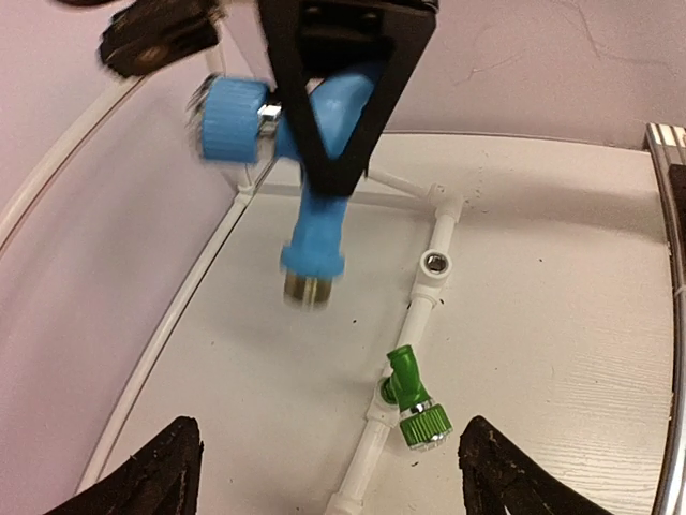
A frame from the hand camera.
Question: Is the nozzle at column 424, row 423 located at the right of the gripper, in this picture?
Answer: yep

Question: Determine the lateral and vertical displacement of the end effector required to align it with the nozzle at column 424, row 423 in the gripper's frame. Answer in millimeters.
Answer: right by 68 / down by 136

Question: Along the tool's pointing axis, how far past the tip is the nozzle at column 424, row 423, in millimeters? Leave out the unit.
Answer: 106

